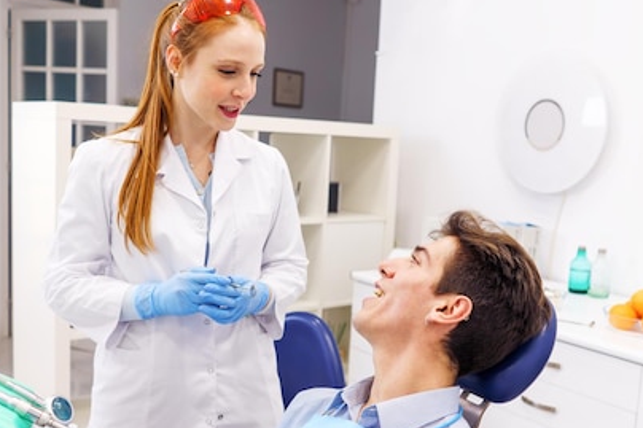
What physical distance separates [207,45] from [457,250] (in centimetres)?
60

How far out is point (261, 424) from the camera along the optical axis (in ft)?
4.88

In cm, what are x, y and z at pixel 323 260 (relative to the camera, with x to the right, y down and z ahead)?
(1, 18, 289)

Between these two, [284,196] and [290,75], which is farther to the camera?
[290,75]

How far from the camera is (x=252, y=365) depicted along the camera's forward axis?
4.86 ft

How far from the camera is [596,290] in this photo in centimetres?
244

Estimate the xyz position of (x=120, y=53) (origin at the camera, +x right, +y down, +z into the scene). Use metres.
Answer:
(-1.28, -1.02, 4.80)

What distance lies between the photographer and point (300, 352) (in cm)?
162

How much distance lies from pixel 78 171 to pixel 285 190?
43 cm

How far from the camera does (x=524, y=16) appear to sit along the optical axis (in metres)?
2.79

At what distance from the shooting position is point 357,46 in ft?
21.3

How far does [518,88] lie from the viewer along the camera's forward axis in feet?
8.99

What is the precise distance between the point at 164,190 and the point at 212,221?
111 mm

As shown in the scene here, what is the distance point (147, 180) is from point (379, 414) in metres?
0.62

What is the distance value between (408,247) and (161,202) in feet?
6.67

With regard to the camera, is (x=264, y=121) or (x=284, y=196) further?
(x=264, y=121)

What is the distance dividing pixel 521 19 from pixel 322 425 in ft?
6.84

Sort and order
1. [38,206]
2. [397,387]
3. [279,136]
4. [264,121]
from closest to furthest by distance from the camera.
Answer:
[397,387] → [38,206] → [264,121] → [279,136]

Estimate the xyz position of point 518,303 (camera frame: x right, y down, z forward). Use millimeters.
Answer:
(294, 133, 1106)

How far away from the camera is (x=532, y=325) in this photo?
1.11 metres

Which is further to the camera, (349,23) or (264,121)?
(349,23)

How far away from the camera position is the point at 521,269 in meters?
1.11

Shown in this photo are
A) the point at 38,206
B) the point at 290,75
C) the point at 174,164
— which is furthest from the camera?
the point at 290,75
